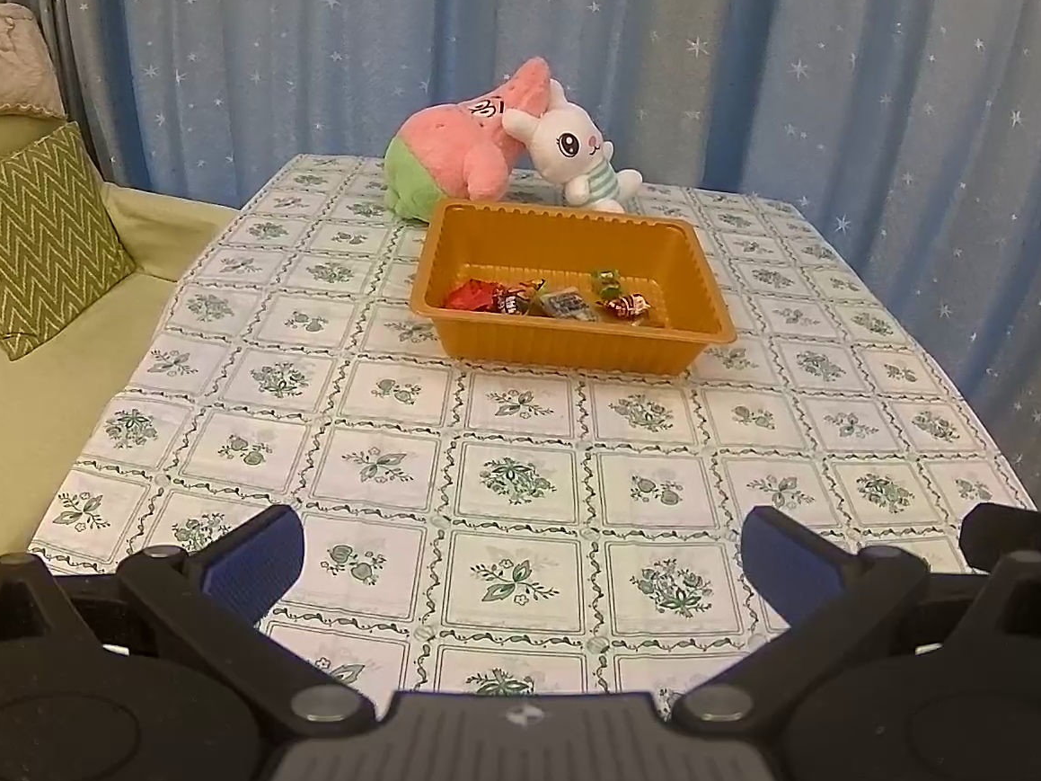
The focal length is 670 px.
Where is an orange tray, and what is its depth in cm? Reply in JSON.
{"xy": [474, 240], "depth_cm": 70.3}
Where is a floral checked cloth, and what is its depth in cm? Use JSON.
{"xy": [508, 528], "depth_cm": 43.7}
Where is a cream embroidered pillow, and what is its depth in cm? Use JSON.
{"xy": [0, 69], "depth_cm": 97.7}
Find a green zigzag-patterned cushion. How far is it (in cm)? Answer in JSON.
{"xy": [35, 235], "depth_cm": 103.0}
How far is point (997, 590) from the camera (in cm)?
7.0
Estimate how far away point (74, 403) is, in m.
0.940
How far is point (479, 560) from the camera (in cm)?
41.3
